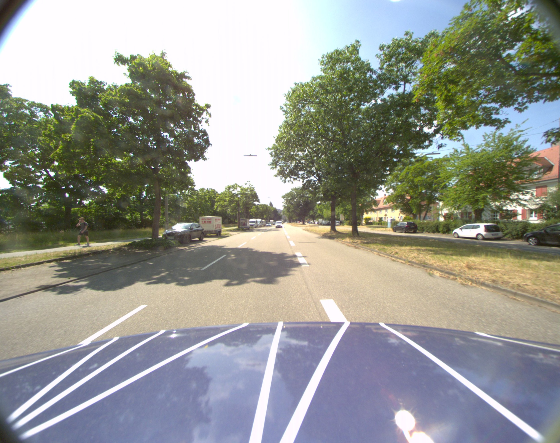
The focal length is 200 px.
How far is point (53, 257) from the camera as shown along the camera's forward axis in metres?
8.84

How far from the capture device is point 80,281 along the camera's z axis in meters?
6.12

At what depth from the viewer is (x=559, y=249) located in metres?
12.6

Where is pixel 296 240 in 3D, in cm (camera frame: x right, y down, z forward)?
(139, 147, 1748)

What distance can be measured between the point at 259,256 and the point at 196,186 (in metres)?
42.1

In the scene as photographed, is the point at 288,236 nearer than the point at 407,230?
Yes

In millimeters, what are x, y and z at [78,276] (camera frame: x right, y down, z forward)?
(-6874, 1779, 6667)

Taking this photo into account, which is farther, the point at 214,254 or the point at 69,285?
the point at 214,254

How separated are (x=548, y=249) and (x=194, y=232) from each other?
24.3 m

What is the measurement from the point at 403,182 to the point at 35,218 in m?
53.2

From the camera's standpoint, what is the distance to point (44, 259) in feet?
27.7

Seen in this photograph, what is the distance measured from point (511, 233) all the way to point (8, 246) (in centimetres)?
3581

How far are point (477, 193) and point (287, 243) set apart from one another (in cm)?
2032

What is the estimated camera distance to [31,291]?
5.23m

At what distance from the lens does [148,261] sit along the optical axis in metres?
9.19

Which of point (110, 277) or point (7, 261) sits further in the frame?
point (7, 261)

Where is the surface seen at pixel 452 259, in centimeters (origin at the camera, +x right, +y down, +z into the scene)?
(618, 128, 708)

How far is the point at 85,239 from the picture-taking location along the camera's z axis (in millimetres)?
12767

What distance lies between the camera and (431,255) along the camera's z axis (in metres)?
8.02

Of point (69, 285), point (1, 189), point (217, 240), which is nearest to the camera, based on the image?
point (69, 285)

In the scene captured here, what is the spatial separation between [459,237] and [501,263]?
1727cm

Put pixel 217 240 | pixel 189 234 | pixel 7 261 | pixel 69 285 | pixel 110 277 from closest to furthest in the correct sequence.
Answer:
pixel 69 285 → pixel 110 277 → pixel 7 261 → pixel 189 234 → pixel 217 240

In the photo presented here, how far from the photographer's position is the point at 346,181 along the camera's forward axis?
13114 millimetres
